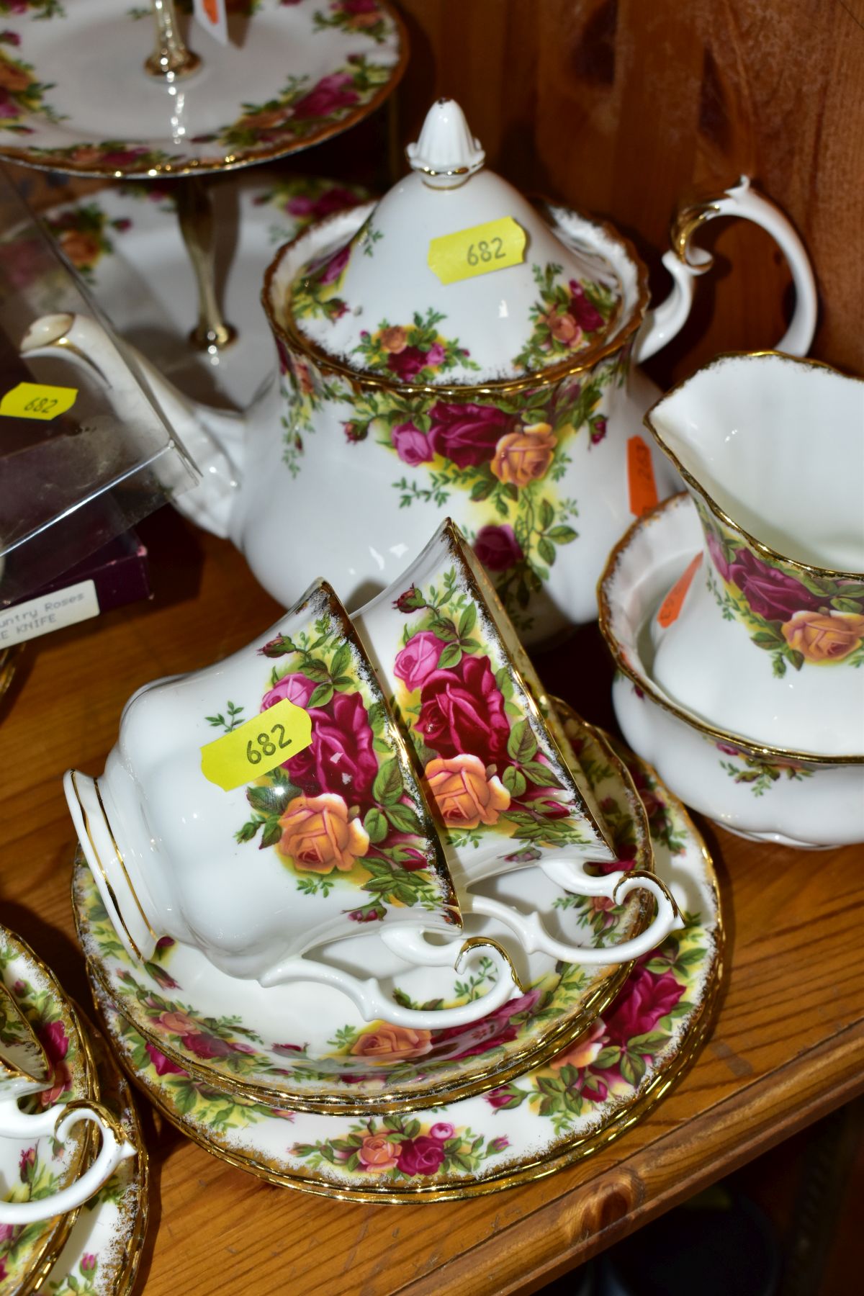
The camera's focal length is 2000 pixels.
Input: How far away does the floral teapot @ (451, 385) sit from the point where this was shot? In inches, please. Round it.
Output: Its depth is about 21 in.
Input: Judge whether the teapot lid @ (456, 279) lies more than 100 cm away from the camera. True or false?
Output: False.
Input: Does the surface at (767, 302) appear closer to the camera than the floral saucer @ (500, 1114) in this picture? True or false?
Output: False.
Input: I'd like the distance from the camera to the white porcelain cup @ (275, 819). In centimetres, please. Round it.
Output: Approximately 48 cm.
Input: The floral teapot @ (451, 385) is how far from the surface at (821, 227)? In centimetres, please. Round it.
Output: approx 13 cm
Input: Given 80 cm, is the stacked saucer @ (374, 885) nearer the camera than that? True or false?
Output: True.
